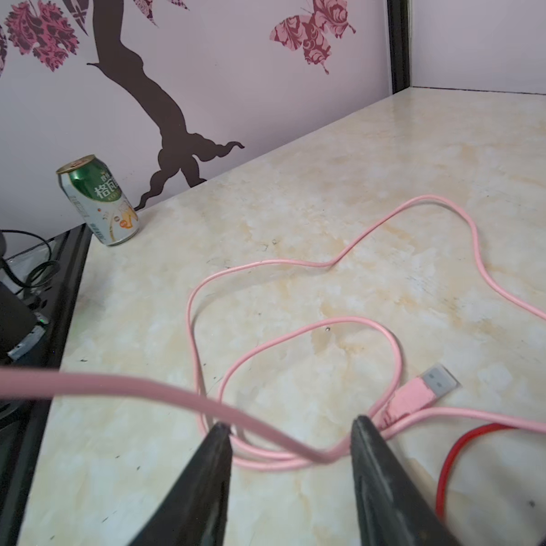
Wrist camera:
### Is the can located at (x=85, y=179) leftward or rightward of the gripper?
Left.

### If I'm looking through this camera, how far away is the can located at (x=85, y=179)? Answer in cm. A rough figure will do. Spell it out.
Forty-one centimetres.

